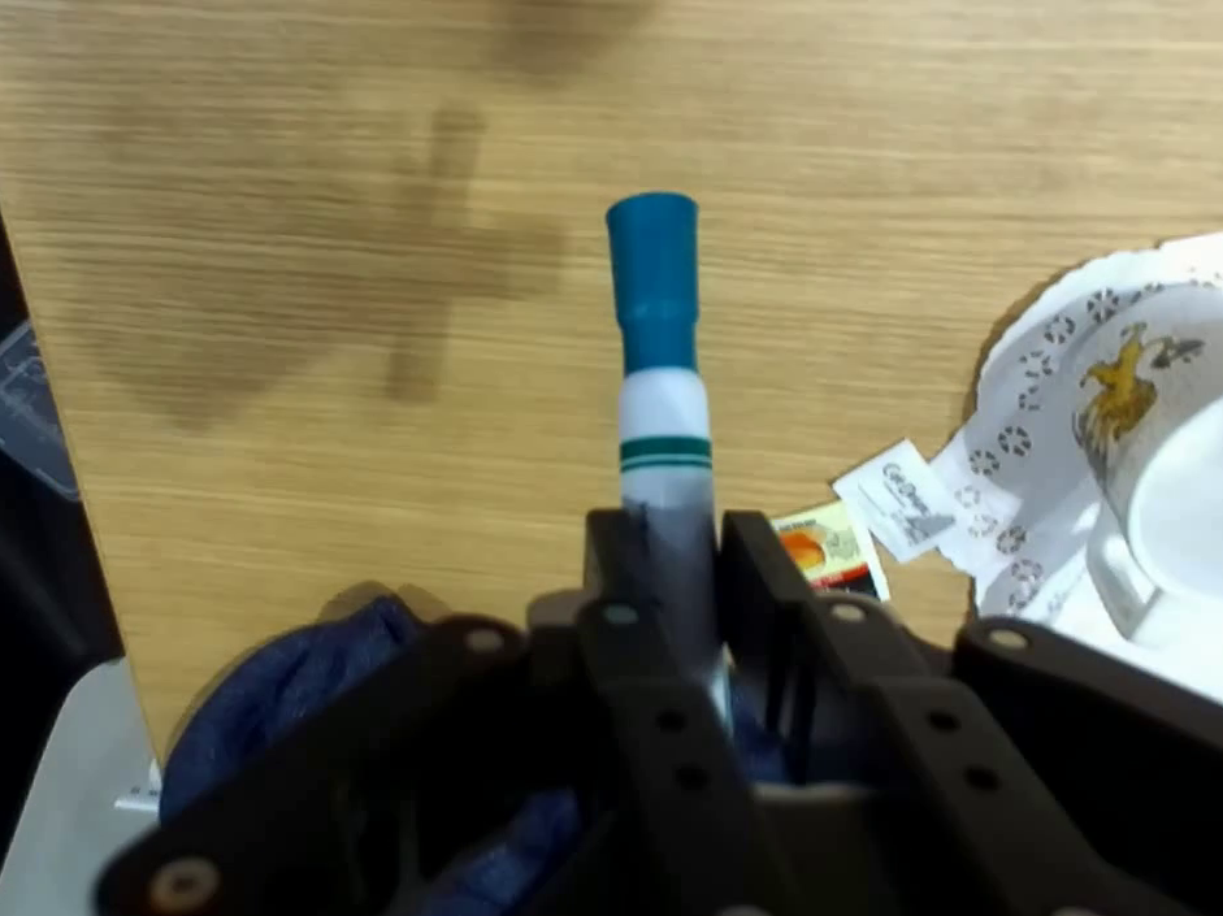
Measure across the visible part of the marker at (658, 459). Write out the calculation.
Physical span: about 1.6 cm
Edge pixels: (620, 462), (710, 457)
Span in the image = sqrt((710 - 620)^2 + (462 - 457)^2) = 90 px
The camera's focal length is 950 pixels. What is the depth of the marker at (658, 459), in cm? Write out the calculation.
Depth = focal length * physical span / span in the image = 950 * 1.6 / 90 = 16.9 cm
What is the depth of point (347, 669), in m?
0.470
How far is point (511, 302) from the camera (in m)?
0.402
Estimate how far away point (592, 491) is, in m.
0.448
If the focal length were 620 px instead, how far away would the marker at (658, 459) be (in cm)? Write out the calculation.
Depth = focal length * physical span / span in the image = 620 * 1.6 / 90 = 11.0 cm
